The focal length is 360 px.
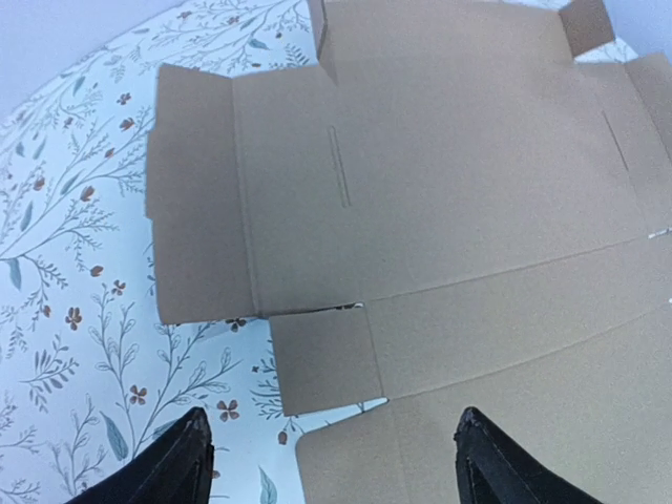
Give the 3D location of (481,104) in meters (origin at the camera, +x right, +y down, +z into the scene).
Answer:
(0.128, -0.122, 0.274)

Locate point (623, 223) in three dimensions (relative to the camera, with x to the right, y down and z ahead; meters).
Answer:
(0.240, -0.019, 0.229)

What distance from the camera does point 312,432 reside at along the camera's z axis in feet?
0.60

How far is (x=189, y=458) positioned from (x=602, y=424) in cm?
24.8

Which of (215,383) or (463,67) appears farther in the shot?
(463,67)

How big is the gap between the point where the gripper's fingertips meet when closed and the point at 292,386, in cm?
10.9

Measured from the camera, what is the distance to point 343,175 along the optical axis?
247 millimetres

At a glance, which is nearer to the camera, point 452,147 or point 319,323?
point 319,323

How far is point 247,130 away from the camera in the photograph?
26.5cm

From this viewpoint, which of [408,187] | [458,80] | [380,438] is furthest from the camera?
[458,80]

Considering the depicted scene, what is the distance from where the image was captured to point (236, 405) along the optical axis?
191mm

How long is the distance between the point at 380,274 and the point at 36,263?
0.28m

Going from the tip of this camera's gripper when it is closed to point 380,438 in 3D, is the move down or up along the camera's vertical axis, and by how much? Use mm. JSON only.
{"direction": "down", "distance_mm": 56}

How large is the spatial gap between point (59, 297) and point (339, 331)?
0.698 ft

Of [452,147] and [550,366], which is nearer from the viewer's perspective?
[550,366]

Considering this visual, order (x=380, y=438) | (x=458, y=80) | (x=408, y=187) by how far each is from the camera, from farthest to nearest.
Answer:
(x=458, y=80), (x=408, y=187), (x=380, y=438)

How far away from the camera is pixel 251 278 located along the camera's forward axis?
8.68 inches

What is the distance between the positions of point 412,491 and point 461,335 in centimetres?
9.9

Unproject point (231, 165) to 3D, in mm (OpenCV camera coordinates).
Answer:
(-73, -58, 247)

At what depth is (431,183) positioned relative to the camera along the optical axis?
243 mm

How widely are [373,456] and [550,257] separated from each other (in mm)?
176

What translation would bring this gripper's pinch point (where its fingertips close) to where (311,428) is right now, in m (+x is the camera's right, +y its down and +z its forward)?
(-0.013, 0.051, 0.093)

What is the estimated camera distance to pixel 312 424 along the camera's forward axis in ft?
0.61

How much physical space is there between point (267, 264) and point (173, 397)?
4.09 inches

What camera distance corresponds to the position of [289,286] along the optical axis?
218 mm

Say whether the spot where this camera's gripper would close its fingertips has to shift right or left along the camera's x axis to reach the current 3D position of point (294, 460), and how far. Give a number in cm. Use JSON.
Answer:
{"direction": "left", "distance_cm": 2.2}

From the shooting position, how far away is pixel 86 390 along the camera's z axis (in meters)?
0.19
